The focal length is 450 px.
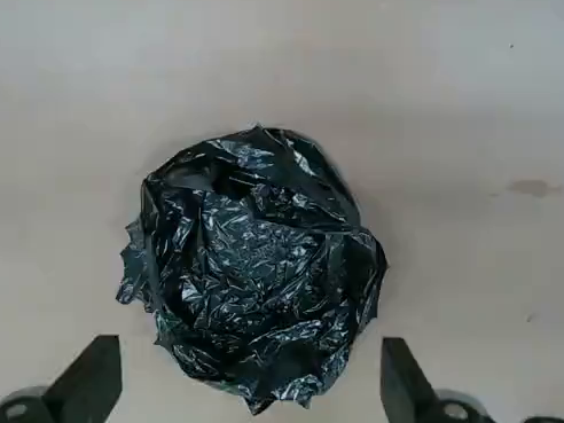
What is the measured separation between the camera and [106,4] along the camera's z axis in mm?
519

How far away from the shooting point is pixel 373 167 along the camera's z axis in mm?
593

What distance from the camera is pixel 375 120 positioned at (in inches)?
22.61

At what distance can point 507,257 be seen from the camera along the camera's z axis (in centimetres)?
63.9

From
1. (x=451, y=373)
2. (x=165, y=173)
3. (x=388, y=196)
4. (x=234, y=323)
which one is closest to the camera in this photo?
(x=165, y=173)

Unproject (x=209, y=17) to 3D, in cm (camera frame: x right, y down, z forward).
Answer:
(-8.8, -23.4, 52.8)

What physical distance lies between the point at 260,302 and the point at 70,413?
53.2 centimetres

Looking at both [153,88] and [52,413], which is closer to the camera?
[52,413]

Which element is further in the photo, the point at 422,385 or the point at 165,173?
the point at 165,173

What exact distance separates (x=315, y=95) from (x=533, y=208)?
13.50 inches

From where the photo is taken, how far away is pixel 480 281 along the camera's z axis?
64.9cm

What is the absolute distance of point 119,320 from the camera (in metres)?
0.644

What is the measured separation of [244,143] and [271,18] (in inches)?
6.41

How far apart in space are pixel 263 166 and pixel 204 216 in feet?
0.459

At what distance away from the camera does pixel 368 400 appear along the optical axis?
2.306 feet

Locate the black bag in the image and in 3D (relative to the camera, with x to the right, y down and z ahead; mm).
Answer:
(253, 281), at (-40, 98, 628)

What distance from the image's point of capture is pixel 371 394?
70.0 centimetres

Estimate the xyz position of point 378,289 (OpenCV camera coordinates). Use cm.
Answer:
(12.1, 9.7, 55.9)
